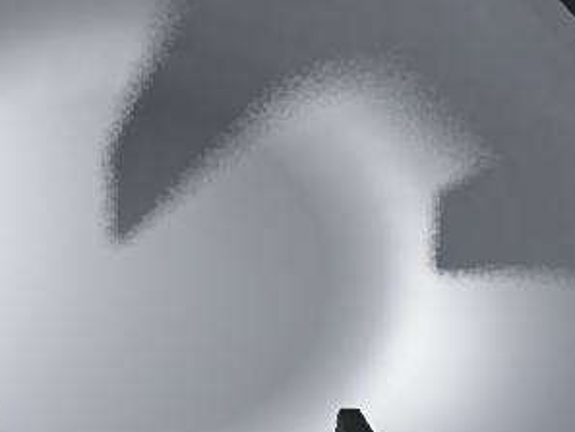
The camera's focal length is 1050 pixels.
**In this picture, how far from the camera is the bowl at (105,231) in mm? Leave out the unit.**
170

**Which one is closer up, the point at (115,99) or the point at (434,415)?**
point at (115,99)

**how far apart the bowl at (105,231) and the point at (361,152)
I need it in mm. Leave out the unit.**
43

